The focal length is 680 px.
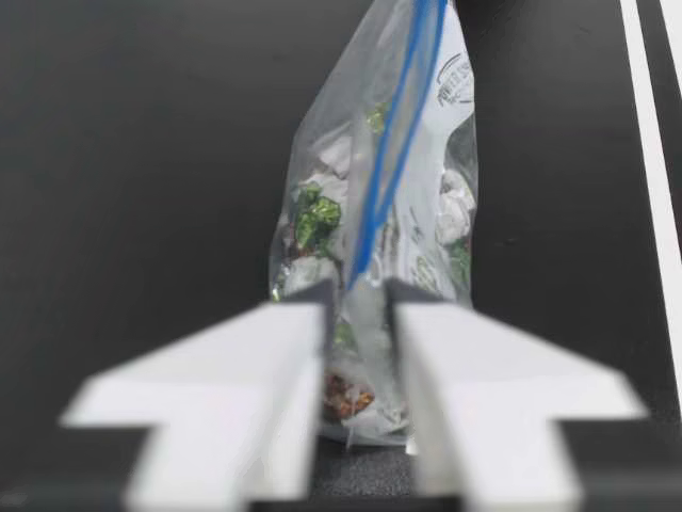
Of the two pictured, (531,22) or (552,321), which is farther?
(531,22)

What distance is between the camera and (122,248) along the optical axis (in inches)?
11.70

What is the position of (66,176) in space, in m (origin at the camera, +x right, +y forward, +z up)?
(-0.138, 0.317, 0.035)

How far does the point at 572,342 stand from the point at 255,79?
212 millimetres

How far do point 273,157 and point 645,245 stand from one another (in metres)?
0.18

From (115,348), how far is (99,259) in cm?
4.5

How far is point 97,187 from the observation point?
0.32 metres

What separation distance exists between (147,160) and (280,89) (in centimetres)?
8.2

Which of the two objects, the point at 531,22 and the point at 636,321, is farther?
the point at 531,22

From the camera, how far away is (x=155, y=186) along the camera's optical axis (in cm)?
31.8

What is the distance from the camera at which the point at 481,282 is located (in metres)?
0.31

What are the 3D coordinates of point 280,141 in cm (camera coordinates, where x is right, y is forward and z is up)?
(-4.1, 34.1, 5.6)

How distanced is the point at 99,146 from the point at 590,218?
0.24 metres

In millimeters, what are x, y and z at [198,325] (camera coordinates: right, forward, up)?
(-67, 278, -30)

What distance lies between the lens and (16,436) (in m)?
0.25

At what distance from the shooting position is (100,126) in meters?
0.34

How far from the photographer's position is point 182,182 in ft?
1.05

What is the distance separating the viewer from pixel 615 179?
1.153 ft

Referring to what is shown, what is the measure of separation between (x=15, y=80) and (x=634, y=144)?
328 millimetres

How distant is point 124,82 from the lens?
0.36 m

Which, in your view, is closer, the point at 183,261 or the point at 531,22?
the point at 183,261
